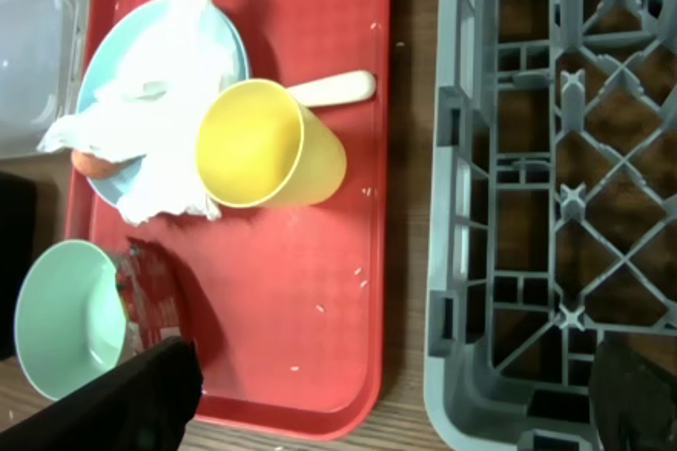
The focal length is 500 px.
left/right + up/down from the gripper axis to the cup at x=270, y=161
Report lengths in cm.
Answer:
In the end effector's frame, pointing the fingers straight at the cup at x=270, y=161 calls for a shift of 8.6 centimeters to the left and 6.1 centimeters down.
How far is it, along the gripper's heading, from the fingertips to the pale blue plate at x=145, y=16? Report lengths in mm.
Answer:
Estimated 375 millimeters.
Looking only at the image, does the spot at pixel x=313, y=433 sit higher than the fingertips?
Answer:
No.
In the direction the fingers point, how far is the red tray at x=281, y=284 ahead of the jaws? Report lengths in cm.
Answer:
Looks like 22.6 centimeters.
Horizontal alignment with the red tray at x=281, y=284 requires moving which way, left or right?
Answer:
Confirmed: left.
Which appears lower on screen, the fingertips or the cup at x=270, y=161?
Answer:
In the photo, the fingertips appear lower than the cup at x=270, y=161.
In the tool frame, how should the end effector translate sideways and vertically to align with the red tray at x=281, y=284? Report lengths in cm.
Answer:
Move the gripper 8.1 centimeters to the left and 14.8 centimeters down.
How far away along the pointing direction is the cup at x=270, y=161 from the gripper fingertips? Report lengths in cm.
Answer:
About 24.9 centimeters.
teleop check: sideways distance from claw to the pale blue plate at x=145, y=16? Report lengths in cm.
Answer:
Maybe 21.6 centimeters to the left.
